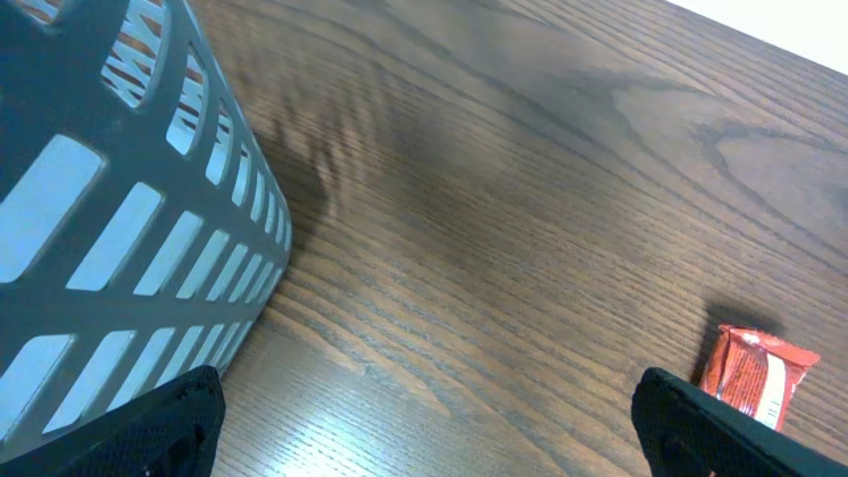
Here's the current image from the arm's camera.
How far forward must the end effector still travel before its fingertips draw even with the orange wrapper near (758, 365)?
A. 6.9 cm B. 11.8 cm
B. 11.8 cm
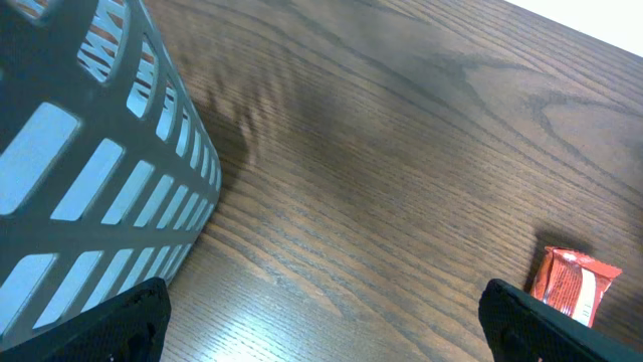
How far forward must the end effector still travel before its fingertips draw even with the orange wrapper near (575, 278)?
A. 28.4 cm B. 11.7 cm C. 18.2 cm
B. 11.7 cm
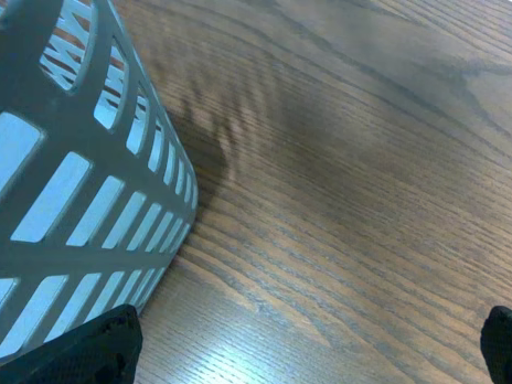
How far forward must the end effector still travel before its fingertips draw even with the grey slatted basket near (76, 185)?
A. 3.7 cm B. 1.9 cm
B. 1.9 cm
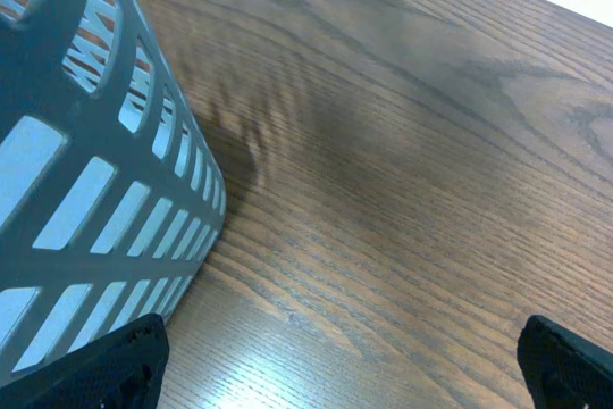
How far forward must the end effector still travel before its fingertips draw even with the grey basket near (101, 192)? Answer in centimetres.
1.9 cm
